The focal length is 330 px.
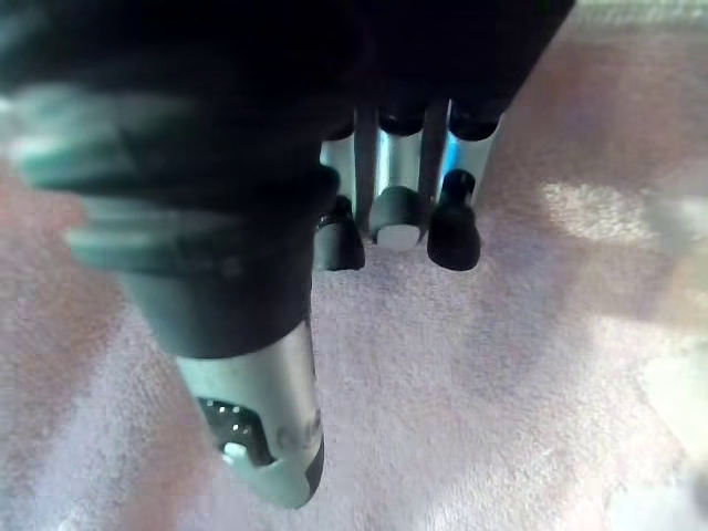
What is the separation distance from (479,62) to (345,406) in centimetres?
13.3

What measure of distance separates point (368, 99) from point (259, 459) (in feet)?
0.259

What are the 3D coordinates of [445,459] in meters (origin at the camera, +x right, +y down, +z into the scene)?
(0.046, 0.082, 0.153)

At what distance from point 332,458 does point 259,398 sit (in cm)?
10.9

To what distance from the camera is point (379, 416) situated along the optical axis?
0.150m

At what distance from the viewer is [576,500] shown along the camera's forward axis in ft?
0.499

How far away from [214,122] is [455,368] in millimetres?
125

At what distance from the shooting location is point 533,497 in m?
0.154

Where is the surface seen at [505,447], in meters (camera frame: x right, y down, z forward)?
(0.070, 0.073, 0.146)

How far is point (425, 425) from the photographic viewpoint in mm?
148

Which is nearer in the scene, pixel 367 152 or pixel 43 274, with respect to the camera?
pixel 367 152

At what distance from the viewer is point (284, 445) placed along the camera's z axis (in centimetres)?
7.6

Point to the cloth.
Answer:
(498, 387)

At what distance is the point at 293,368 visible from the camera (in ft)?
0.231

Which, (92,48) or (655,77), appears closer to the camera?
(92,48)

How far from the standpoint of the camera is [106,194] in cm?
4.7

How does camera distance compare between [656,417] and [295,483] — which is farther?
[656,417]

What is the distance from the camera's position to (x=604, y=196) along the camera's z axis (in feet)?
0.386
